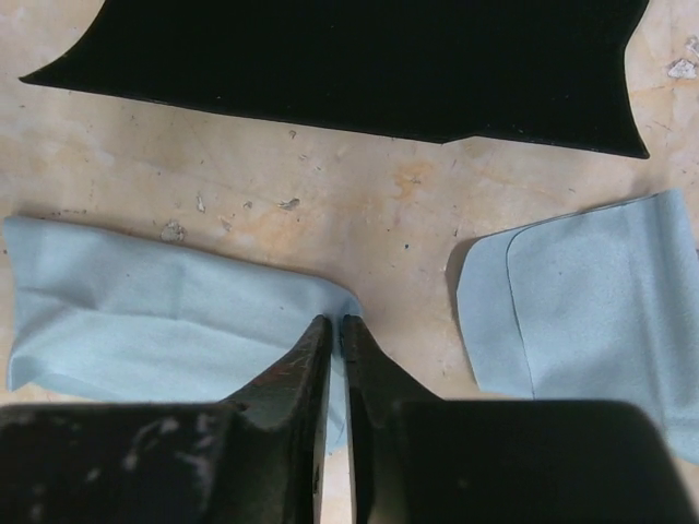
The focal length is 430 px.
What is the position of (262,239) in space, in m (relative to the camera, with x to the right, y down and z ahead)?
(-0.030, -0.009, 0.148)

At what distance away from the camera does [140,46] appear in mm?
119

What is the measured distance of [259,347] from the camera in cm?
15.4

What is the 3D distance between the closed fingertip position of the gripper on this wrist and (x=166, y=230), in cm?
6.9

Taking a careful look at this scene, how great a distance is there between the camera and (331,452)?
0.163 meters

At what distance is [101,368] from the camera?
160mm

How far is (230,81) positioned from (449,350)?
0.110 meters

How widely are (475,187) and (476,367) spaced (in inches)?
2.44

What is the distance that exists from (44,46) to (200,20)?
5.8 cm

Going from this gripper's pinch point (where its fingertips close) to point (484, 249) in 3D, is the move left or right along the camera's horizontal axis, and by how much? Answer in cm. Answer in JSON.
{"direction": "right", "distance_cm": 4.9}

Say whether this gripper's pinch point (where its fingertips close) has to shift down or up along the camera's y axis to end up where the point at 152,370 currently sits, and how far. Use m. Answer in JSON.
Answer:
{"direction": "down", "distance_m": 0.019}

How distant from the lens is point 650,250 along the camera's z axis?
13.2 centimetres

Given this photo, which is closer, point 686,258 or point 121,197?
point 686,258

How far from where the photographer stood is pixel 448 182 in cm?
13.9

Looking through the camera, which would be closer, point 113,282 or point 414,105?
point 414,105

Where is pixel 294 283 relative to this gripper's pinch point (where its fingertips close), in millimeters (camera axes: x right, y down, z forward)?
(-15, -14, 0)

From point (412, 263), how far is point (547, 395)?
6.6cm

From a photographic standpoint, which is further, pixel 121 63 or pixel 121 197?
pixel 121 197

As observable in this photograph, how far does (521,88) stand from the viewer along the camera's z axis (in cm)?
11.8

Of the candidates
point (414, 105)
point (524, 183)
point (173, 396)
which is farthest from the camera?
point (173, 396)

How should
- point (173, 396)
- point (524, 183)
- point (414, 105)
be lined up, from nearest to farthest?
point (414, 105) < point (524, 183) < point (173, 396)

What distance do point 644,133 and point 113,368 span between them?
0.657 feet

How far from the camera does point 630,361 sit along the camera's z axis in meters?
0.137

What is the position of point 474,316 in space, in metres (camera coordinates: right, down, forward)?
(0.043, 0.017, 0.146)

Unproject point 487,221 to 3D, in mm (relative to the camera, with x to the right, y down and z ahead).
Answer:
(46, -15, 141)

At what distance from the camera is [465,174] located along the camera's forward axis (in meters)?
0.138

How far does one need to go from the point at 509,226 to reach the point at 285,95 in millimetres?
82
